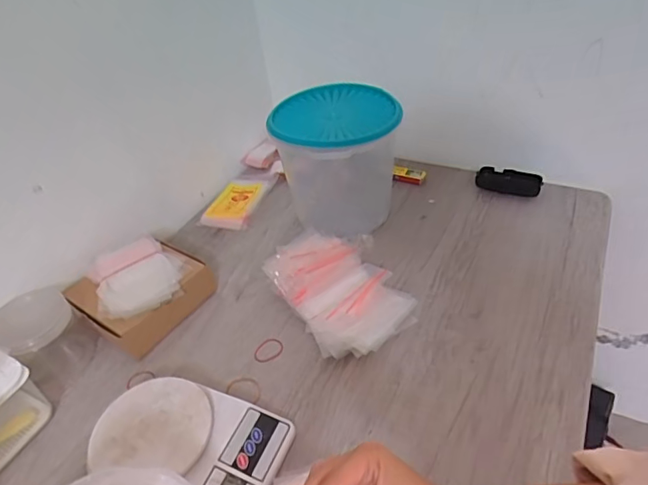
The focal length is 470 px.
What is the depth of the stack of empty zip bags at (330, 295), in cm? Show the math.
Edge pixels: (302, 234), (380, 347)
Real span ≈ 19.1 cm
Apparent span = sqrt((380 - 302)^2 + (347 - 234)^2) = 137 px
Distance = focal length * real span / apparent span = 470 * 19.1 / 137 = 65.5 cm
